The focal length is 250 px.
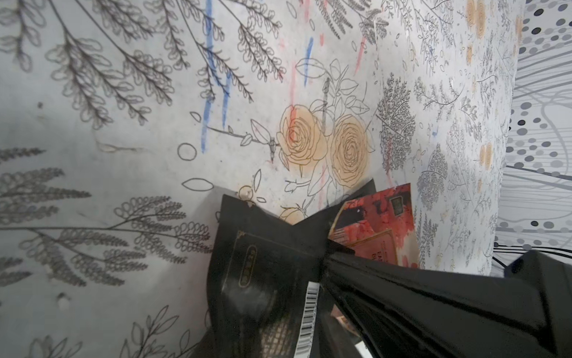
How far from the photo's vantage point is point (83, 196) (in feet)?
0.21

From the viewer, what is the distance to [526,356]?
83 millimetres

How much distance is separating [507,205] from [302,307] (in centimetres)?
61.4

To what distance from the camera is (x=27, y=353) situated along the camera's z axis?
57 mm

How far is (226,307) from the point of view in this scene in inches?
3.45

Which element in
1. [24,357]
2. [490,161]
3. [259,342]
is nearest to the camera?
[24,357]

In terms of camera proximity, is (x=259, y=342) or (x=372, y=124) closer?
(x=259, y=342)

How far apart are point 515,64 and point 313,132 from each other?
569mm

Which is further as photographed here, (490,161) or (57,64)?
(490,161)

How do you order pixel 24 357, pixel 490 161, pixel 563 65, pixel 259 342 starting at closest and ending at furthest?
1. pixel 24 357
2. pixel 259 342
3. pixel 490 161
4. pixel 563 65

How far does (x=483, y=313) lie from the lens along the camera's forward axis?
3.82 inches

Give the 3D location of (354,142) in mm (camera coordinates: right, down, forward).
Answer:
(40, -20, 150)

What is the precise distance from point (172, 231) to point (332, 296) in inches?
3.41

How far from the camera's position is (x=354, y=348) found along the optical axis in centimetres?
7.4

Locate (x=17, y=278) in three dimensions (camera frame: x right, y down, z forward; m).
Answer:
(-0.066, 0.023, 0.055)

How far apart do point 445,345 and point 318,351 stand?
0.192ft

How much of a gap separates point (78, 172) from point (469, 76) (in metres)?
0.36

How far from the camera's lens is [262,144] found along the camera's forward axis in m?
0.10

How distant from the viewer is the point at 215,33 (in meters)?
0.09

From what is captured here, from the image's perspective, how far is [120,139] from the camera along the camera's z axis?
0.07m

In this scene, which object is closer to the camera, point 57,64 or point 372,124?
point 57,64

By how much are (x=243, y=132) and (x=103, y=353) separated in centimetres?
8.1

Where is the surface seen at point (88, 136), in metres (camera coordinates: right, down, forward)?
(-0.053, -0.011, 0.064)
